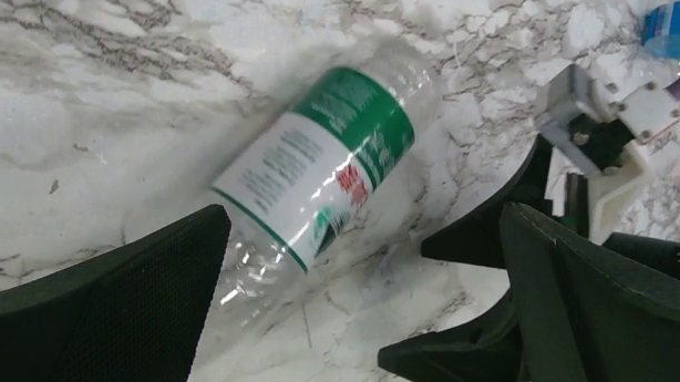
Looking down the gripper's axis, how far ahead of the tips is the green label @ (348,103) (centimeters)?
9.6 centimeters
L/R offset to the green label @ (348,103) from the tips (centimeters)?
1.1 centimeters left
